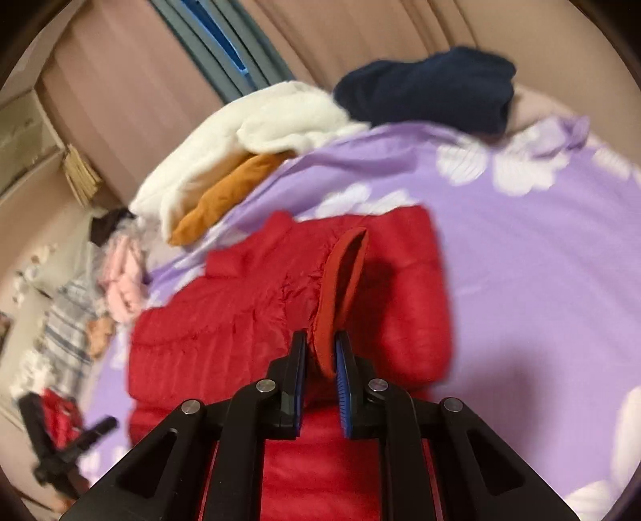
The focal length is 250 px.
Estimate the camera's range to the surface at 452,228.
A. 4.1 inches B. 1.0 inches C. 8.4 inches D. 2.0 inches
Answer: C. 8.4 inches
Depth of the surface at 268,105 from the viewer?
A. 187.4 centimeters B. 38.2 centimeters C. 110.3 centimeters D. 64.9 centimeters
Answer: B. 38.2 centimeters
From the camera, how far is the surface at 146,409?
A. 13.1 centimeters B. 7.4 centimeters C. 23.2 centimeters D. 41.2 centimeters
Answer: C. 23.2 centimeters
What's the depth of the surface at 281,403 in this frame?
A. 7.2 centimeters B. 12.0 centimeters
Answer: A. 7.2 centimeters
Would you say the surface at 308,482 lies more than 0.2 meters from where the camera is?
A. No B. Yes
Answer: A. No
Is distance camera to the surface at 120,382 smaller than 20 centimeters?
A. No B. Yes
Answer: A. No
